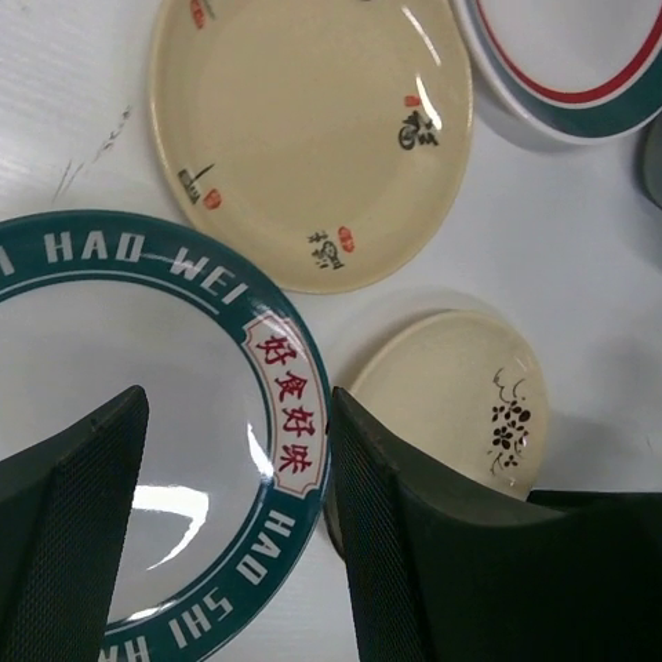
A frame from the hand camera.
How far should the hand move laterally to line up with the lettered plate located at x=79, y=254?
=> 58 millimeters left
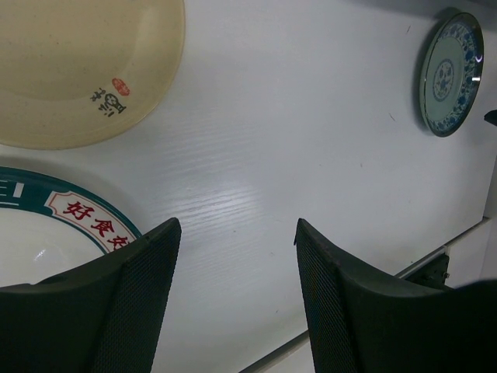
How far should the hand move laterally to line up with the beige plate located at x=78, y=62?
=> 92 millimeters left
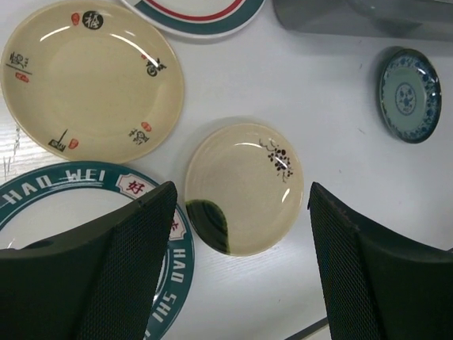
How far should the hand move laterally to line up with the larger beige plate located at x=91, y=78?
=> 148 millimeters left
